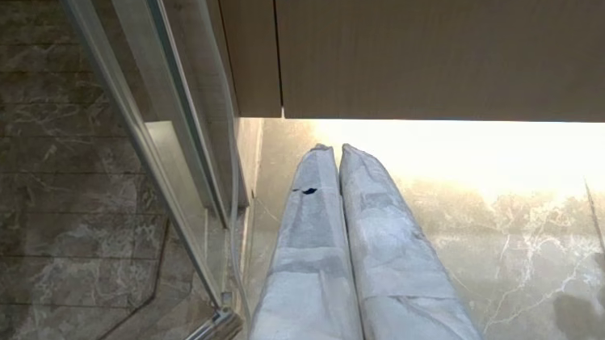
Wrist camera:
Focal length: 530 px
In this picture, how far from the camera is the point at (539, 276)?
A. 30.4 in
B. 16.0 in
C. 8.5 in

A. 30.4 in

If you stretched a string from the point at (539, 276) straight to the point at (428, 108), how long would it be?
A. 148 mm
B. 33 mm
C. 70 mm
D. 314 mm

D. 314 mm

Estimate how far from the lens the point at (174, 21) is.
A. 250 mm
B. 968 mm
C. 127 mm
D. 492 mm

D. 492 mm

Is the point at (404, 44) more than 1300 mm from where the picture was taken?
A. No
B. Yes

A. No

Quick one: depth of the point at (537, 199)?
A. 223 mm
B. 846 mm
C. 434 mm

B. 846 mm

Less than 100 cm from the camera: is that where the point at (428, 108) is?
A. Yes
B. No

A. Yes

